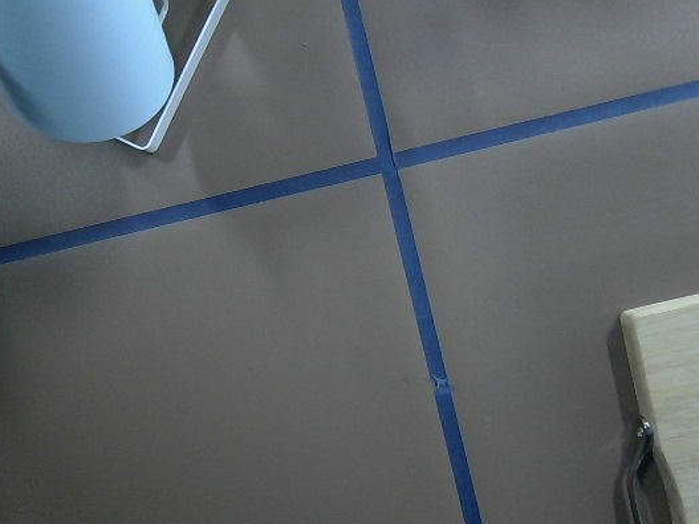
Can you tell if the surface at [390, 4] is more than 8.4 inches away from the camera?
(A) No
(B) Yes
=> (B) Yes
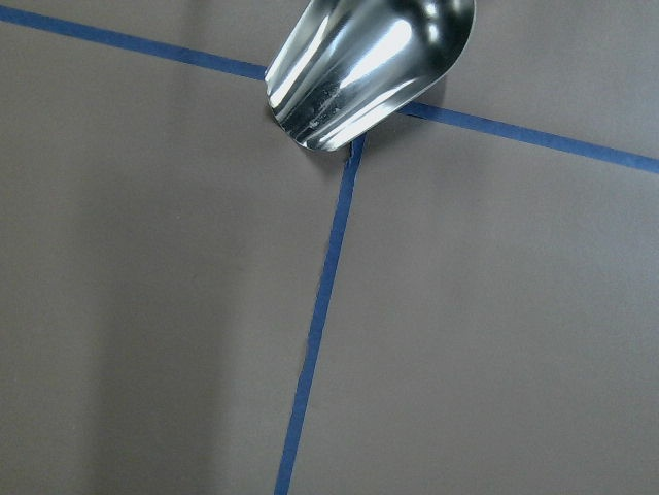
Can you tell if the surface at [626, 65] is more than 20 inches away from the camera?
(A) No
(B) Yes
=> (A) No
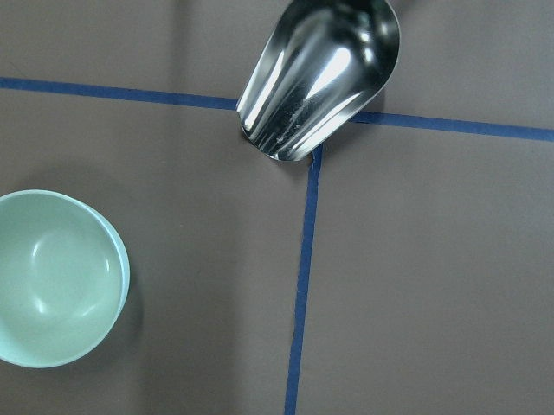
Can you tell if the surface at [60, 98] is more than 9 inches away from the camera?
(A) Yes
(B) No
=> (A) Yes
